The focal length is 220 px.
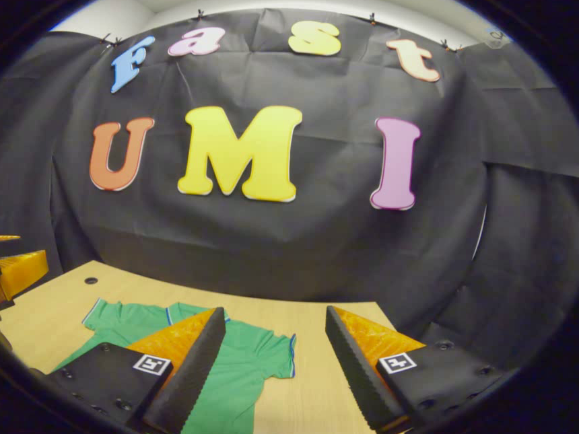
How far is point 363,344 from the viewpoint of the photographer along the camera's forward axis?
8.1 centimetres

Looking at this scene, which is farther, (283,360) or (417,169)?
(417,169)

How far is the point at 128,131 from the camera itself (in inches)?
20.61

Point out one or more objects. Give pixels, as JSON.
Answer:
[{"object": "table", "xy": [312, 386]}]

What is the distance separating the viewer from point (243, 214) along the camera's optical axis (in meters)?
0.581

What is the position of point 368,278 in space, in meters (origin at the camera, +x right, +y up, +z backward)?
(0.255, -0.222, -0.630)

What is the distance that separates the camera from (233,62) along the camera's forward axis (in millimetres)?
533

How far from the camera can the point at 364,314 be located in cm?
56.6

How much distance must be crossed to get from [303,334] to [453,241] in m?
0.595

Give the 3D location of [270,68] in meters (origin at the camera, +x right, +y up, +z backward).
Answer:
(-0.049, 0.553, -0.550)

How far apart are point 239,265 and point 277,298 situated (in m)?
0.179

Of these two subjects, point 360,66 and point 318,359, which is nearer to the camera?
point 318,359

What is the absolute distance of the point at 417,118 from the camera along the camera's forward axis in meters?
0.551

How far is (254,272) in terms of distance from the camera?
620 mm

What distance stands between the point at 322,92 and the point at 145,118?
586 millimetres

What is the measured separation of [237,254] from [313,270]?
0.757 ft

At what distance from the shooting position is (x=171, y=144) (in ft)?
1.801
